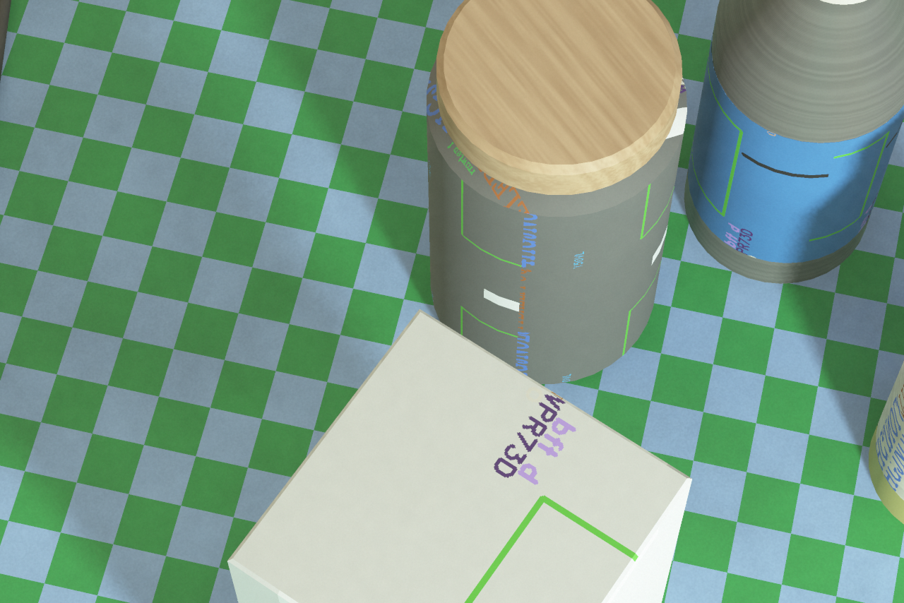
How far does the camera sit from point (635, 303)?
0.710m

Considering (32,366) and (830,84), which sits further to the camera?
(32,366)

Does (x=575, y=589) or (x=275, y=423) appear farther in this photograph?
(x=275, y=423)

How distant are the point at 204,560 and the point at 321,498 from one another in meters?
0.235

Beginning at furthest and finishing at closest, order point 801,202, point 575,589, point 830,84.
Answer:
point 801,202
point 830,84
point 575,589

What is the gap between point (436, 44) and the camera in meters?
0.794

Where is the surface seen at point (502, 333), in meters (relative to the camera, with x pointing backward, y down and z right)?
(-0.708, 0.009, 0.015)

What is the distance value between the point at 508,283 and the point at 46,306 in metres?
0.163

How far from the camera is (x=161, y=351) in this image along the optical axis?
0.747 m

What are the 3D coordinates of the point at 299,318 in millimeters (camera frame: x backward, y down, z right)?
(-752, 5, -48)

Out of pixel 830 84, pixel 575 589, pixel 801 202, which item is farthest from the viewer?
pixel 801 202

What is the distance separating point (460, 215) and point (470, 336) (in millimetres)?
74

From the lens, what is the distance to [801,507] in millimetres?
725

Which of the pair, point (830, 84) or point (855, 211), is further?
point (855, 211)

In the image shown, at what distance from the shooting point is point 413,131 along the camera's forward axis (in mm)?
780

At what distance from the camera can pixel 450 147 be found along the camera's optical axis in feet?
2.099

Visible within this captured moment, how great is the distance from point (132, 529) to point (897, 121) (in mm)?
257

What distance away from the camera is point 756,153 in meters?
0.689

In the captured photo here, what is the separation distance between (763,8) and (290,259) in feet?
0.609

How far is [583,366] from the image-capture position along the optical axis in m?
0.728

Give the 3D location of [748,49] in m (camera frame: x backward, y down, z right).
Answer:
(-0.660, -0.069, 0.082)

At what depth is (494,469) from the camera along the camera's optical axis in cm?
49.3
